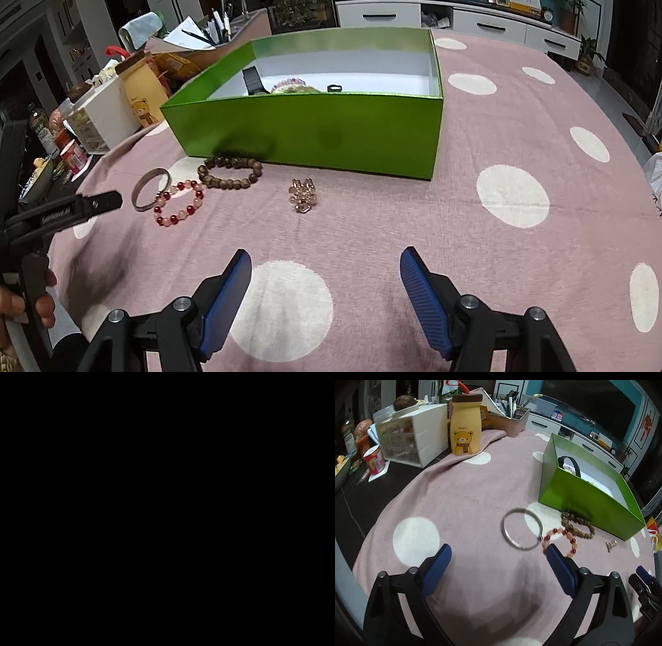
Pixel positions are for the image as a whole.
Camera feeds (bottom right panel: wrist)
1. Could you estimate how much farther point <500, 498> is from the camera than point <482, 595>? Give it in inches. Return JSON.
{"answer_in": 3.3}
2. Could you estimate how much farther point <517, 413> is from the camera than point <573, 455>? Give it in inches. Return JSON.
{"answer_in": 3.4}
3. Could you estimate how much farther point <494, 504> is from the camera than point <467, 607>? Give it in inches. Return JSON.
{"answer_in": 3.4}
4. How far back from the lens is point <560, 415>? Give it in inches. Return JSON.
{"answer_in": 50.6}
